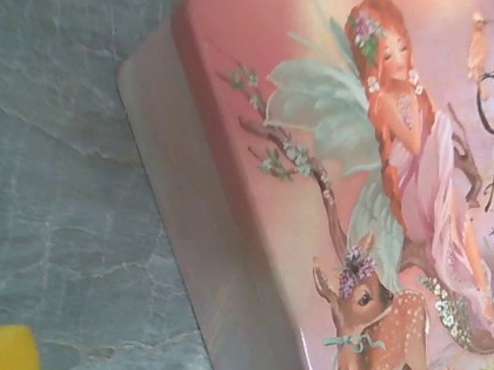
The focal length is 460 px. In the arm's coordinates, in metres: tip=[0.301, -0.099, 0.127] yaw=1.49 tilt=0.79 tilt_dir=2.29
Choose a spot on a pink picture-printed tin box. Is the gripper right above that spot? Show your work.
Pink picture-printed tin box: at (375, 139)
Going straight down, the gripper lands at: (106, 284)
Error right in the picture: about 0.067 m
Error up in the picture: about 0.054 m
Picture right, in the arm's axes = (cos(yaw), sin(yaw)) = (cos(1.49), sin(1.49)) = (0.081, 0.997)
Picture up, in the arm's axes = (-sin(yaw), cos(yaw)) = (-0.997, 0.081)
Move = error right * picture right + error up * picture up = 0.067 * (0.081, 0.997) + 0.054 * (-0.997, 0.081) = (-0.048, 0.071) m
Target = tip + move = (0.301, -0.099) + (-0.048, 0.071) = (0.253, -0.028) m
Distance to move = sqrt((-0.048)^2 + 0.071^2) = 0.086 m
Lined up (within 0.02 m)? 0.086 >= 0.02, so no
